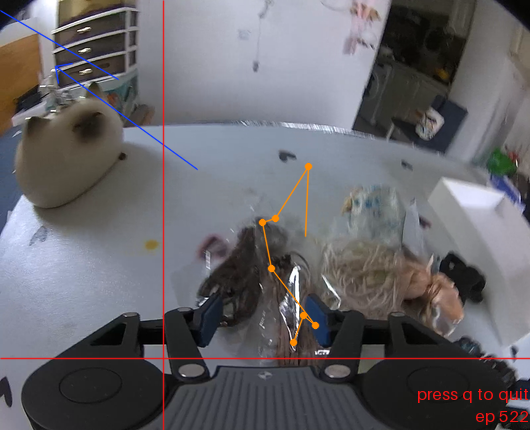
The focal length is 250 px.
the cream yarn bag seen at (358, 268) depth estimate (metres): 0.195
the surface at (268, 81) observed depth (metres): 1.020
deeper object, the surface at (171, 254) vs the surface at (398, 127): surface at (398, 127)
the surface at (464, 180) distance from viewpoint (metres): 0.458
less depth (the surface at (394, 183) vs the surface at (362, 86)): surface at (394, 183)
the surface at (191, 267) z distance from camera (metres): 0.216
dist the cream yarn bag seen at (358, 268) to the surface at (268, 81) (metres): 1.154
